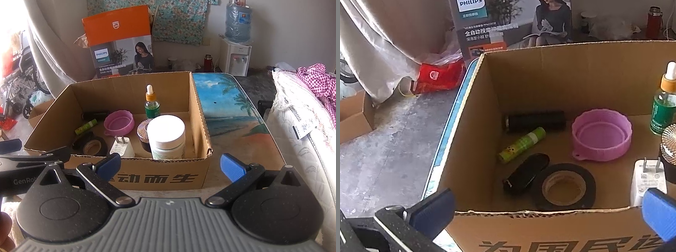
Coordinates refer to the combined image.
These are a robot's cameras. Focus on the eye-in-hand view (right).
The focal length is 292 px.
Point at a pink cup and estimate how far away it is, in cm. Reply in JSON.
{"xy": [601, 136], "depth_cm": 36.8}
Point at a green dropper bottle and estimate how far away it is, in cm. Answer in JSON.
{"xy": [666, 101], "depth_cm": 33.4}
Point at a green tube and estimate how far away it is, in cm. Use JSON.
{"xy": [522, 144], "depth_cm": 36.0}
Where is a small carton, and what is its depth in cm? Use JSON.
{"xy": [346, 120], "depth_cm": 111.4}
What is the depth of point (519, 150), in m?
0.358
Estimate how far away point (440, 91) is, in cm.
136.3
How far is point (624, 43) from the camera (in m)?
0.335
